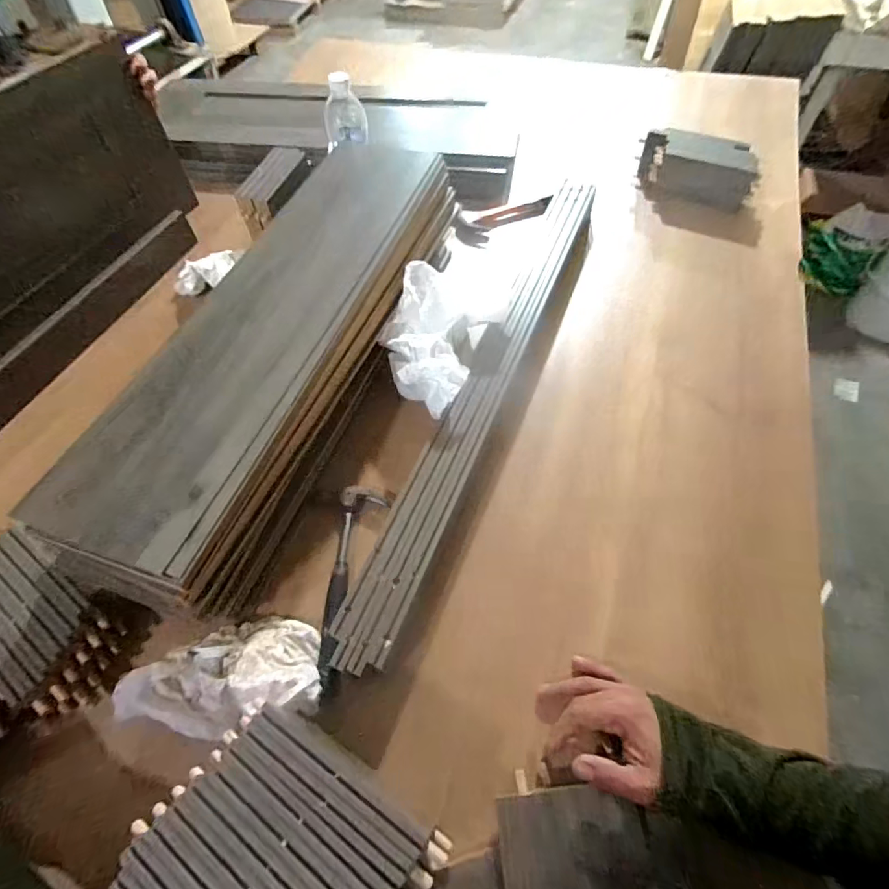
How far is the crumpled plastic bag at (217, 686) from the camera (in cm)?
44.8
